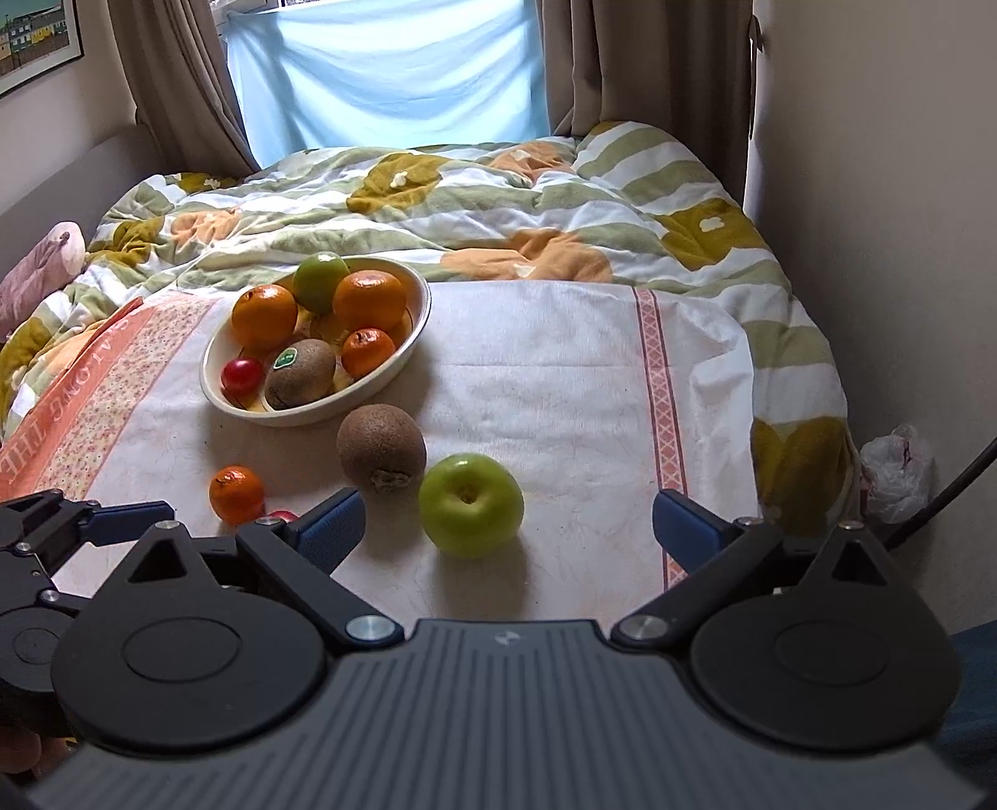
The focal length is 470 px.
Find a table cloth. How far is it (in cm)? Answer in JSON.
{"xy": [560, 373], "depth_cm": 32.5}
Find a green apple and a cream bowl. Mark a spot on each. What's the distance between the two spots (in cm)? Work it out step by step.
Green apple: at (470, 503), depth ≈ 21.1 cm
Cream bowl: at (419, 315), depth ≈ 33.5 cm
Gap across the image ≈ 11.6 cm
Depth gap = 33.5 − 21.1 = 12.4 cm
Straight-line distance = √(gap across the image² + depth gap²) = √(11.6² + 12.4²) = 17.0 cm
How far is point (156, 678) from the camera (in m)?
0.036
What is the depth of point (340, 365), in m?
0.340
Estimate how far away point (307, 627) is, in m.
0.054
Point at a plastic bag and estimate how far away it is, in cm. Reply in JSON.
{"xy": [898, 465], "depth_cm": 49.6}
